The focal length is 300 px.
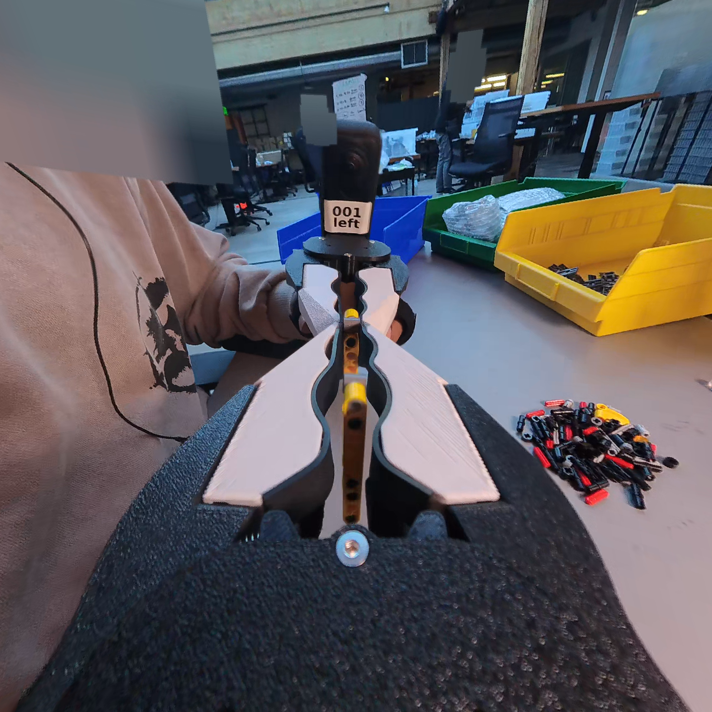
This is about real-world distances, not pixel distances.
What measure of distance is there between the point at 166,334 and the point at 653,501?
396mm

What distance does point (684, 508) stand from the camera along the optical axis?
189 millimetres

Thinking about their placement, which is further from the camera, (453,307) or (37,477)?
(453,307)

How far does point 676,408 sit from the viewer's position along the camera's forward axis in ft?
0.827

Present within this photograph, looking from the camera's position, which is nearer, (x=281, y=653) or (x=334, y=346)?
(x=281, y=653)

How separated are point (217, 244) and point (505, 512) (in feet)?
1.407

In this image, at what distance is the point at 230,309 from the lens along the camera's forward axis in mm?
356

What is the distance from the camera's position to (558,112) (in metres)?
2.520

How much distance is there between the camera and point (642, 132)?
420.9 cm

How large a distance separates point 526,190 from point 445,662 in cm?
77.5

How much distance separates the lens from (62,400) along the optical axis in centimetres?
17.0

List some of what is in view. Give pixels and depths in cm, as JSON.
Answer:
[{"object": "grey connector", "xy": [355, 377], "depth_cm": 11.4}]

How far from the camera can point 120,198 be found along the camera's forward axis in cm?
25.1

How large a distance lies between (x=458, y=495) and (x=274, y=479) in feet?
0.132

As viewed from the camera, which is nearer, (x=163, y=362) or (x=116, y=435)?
(x=116, y=435)

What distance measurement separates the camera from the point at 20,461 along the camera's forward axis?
0.473 ft

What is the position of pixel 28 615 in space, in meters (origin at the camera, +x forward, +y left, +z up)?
(0.136, 0.149, -0.118)

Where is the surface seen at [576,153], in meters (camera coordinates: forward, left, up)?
(4.866, -3.591, 3.295)
